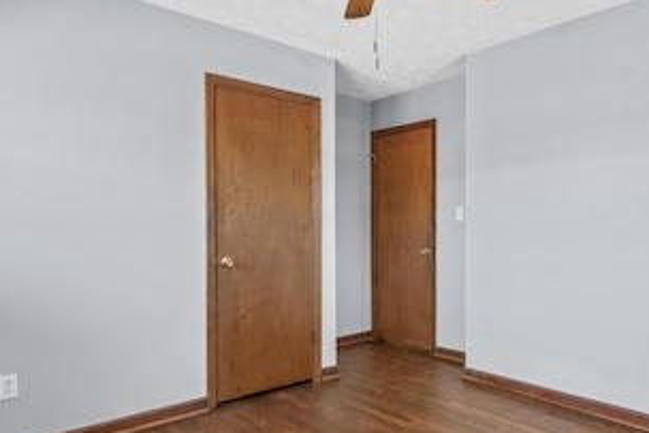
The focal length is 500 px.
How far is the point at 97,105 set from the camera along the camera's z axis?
305 centimetres

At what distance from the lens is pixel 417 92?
462 centimetres

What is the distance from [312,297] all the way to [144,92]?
1734 mm

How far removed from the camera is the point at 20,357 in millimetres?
2809

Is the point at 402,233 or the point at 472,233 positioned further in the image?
the point at 402,233

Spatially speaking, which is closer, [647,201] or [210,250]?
[647,201]

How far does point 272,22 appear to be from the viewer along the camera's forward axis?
10.9ft

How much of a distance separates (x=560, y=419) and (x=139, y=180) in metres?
2.85

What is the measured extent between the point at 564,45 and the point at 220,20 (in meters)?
2.19

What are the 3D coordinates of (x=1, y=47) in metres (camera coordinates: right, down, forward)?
(-1.50, -0.81, 2.83)

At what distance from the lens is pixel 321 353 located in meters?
3.81

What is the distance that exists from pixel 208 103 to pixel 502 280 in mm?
2292

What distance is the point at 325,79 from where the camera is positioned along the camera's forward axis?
3890 mm

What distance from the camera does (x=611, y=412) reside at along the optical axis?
2.63 m

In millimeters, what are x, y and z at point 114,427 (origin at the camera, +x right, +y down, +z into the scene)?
(-1102, 1177, 3015)

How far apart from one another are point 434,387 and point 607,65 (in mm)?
2445

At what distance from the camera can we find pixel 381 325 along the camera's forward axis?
16.2 feet

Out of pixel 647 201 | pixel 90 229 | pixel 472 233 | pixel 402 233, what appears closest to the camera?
pixel 647 201

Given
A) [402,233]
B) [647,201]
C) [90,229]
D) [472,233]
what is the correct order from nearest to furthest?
[647,201] → [90,229] → [472,233] → [402,233]

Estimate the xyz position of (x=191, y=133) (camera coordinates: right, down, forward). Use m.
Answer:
(-0.76, -0.50, 3.33)

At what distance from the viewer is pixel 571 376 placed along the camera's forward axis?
2888 millimetres

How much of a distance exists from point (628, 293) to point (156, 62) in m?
3.08

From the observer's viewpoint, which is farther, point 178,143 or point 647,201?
point 178,143
